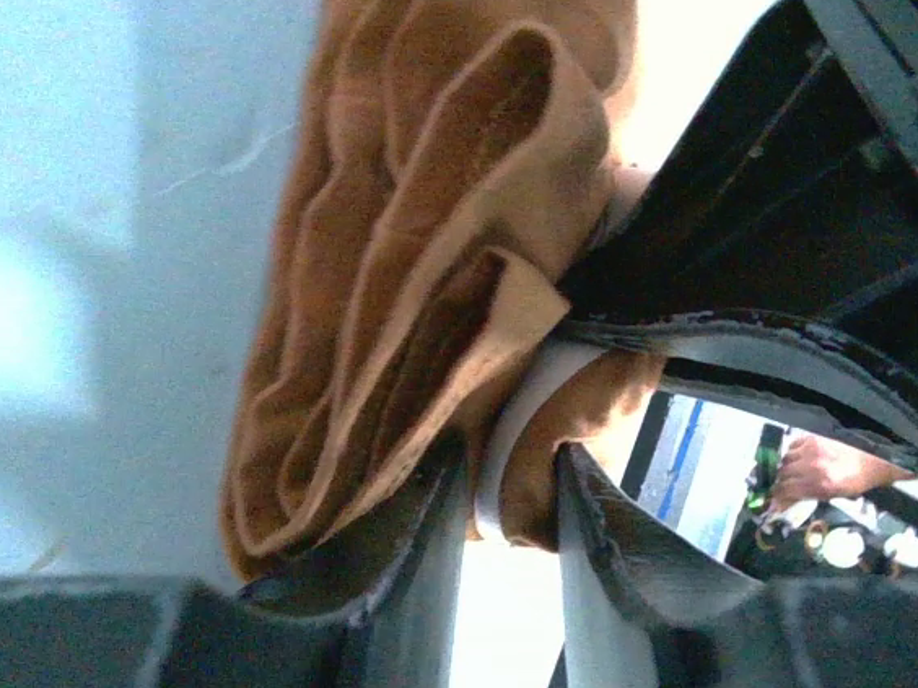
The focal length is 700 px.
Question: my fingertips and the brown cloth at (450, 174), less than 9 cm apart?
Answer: Yes

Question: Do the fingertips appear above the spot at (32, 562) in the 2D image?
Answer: Yes

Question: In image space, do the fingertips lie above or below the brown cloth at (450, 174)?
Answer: Below

